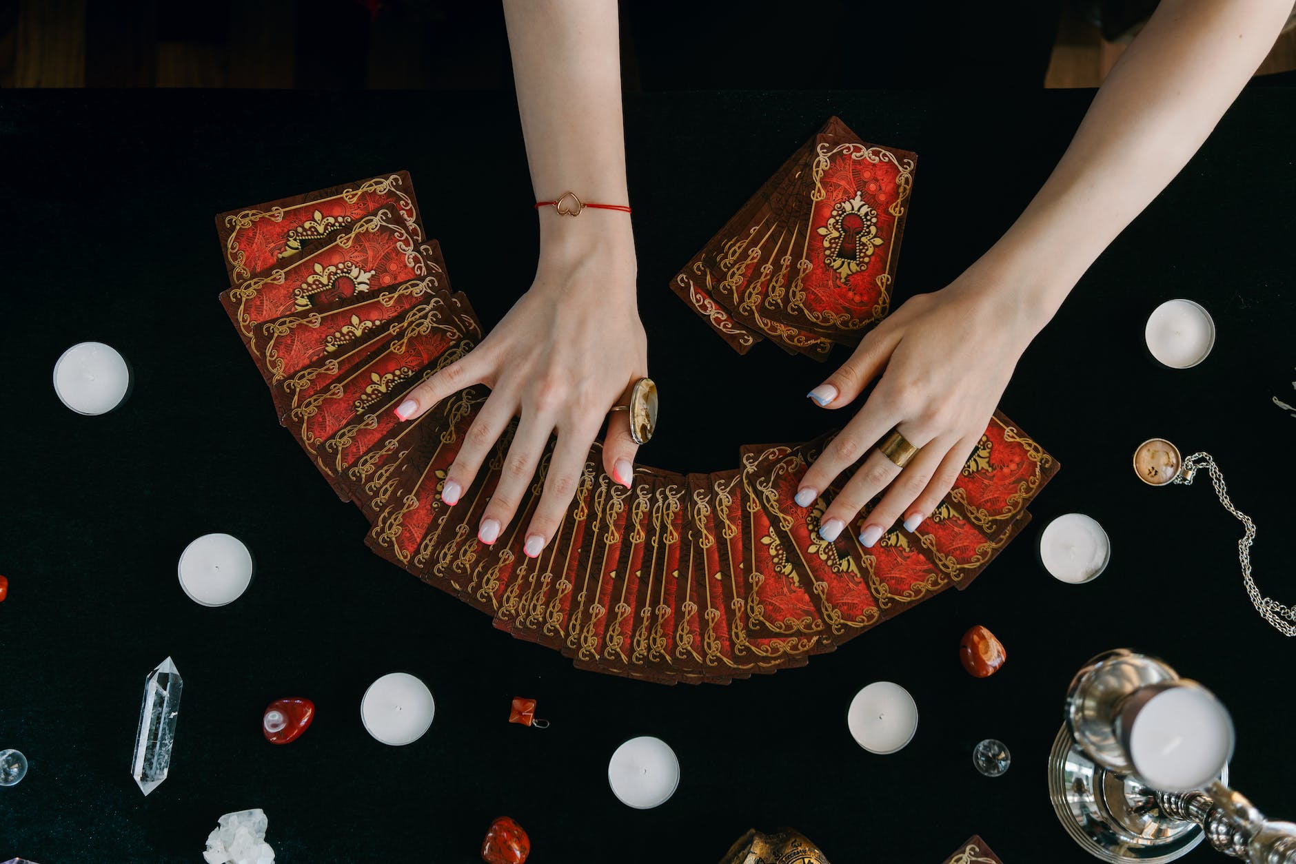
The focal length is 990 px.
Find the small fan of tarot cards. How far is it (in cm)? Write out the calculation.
Pixel: (806, 249)
Edge pixels: (723, 337), (905, 151)
Size in pixels = √((905 − 723)² + (337 − 151)²) = 260 px
Physical size ≈ 13.8 cm
Depth = focal length × physical size ÷ size in pixels = 990 × 13.8 ÷ 260 = 52.5 cm
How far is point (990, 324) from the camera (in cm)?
49.7
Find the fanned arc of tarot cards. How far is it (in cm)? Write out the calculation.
Pixel: (612, 541)
Edge pixels: (223, 302), (897, 613)
Size in pixels = √((897 − 223)² + (613 − 302)²) = 742 px
Physical size ≈ 39.2 cm
Depth = focal length × physical size ÷ size in pixels = 990 × 39.2 ÷ 742 = 52.3 cm
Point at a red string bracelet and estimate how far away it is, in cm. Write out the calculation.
Pixel: (577, 206)
Edge pixels: (535, 204), (629, 207)
Size in pixels = √((629 − 535)² + (207 − 204)²) = 94 px
Physical size ≈ 4.7 cm
Depth = focal length × physical size ÷ size in pixels = 990 × 4.7 ÷ 94 = 49.5 cm
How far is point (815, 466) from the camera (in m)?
0.513
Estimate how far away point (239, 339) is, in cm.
52.6
